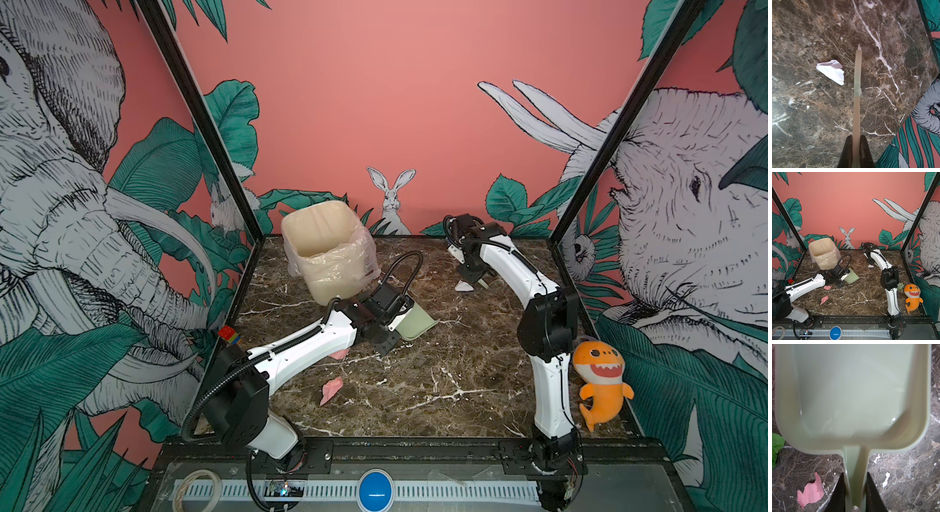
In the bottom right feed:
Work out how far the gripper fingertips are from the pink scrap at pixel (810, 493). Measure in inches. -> 7.0
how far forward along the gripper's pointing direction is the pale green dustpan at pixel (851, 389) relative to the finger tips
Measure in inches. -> 1.5
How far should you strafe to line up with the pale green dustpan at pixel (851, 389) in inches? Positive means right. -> -0.1
